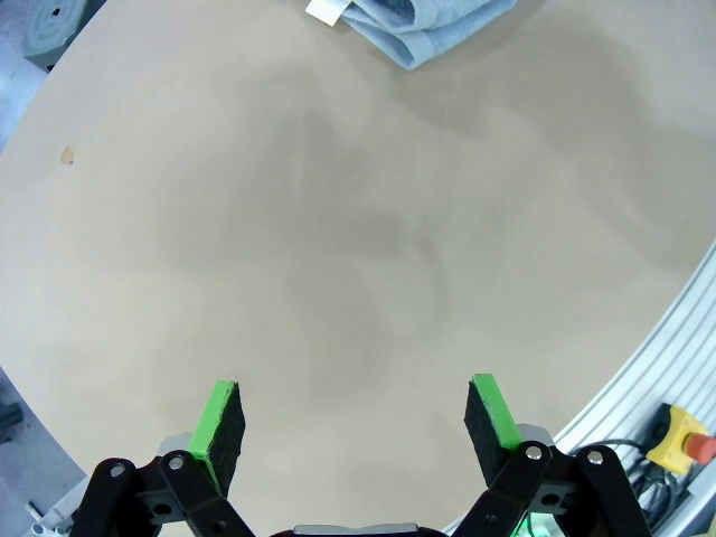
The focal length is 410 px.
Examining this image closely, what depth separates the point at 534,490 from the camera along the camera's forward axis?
0.258 ft

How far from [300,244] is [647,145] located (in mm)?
309

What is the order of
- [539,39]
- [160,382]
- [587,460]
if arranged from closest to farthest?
[587,460] < [539,39] < [160,382]

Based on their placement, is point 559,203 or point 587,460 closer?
point 587,460

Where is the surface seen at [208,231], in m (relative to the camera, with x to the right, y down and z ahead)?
(-0.116, -0.034, 0.303)

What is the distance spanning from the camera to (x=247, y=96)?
29.2 cm

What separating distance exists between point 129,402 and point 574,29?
0.521 metres

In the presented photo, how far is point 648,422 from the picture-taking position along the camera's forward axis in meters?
0.436

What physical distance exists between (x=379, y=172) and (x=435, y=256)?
0.075 metres

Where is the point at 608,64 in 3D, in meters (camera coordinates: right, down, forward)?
(0.219, -0.184, 0.272)

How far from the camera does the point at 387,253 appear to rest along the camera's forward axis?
0.298 m

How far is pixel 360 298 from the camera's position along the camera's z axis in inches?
11.90

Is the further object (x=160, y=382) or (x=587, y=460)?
(x=160, y=382)

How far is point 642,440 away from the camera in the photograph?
1.429ft

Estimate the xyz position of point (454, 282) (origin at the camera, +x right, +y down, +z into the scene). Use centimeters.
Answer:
(7.3, 0.6, 29.8)

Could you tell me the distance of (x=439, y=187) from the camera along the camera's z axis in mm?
292

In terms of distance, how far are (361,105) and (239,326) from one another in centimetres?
19.4

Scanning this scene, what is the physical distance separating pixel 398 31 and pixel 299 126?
0.105 metres

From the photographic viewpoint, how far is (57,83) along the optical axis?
29.8 centimetres

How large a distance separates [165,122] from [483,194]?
0.865ft

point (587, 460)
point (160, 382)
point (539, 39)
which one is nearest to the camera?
point (587, 460)

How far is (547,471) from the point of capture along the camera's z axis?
0.088 metres

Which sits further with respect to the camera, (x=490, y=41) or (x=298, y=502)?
(x=298, y=502)
